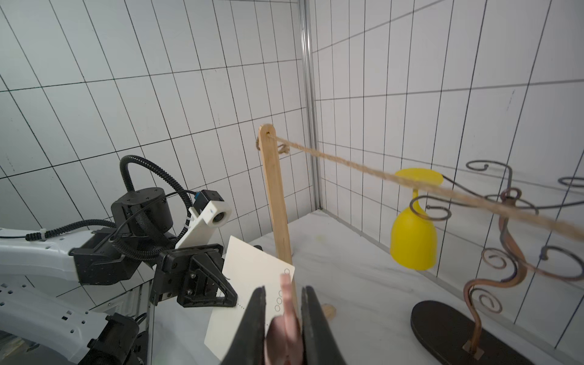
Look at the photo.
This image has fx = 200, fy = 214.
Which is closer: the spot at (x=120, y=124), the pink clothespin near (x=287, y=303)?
Checking the spot at (x=120, y=124) against the pink clothespin near (x=287, y=303), the one with less depth is the pink clothespin near (x=287, y=303).
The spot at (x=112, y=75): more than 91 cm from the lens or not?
No.
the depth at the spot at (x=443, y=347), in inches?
The spot at (x=443, y=347) sits 16.0 in from the camera.
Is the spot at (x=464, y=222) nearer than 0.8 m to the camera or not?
Yes.
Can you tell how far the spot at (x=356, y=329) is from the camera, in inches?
In this image, the depth of the spot at (x=356, y=329) is roughly 18.9 in.
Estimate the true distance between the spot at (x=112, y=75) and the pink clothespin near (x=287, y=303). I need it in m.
Measured in 3D, the distance from the spot at (x=112, y=75) to the pink clothespin near (x=287, y=303) is 0.708 m.
